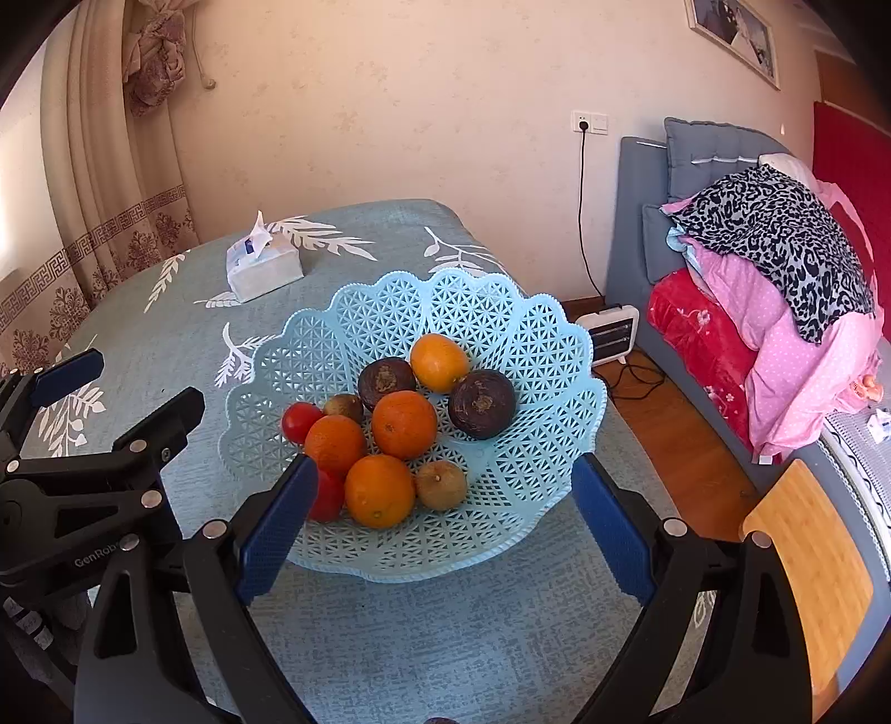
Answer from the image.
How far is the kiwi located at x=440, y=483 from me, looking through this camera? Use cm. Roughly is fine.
About 16 centimeters.
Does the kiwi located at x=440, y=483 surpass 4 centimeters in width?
No.
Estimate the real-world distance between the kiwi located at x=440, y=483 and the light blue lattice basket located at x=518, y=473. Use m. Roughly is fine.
About 0.04 meters.
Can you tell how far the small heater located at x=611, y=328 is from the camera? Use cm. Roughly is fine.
About 118 centimeters.
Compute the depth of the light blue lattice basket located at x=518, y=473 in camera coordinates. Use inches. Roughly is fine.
About 7 inches.
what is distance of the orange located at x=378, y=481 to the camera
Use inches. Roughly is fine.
About 6 inches.
